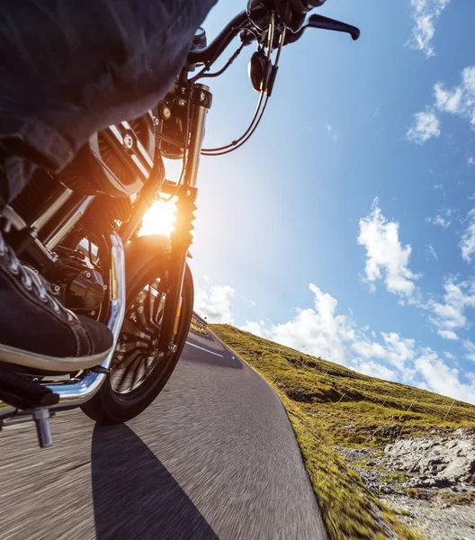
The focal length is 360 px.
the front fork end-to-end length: 71 cm
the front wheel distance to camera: 97 cm
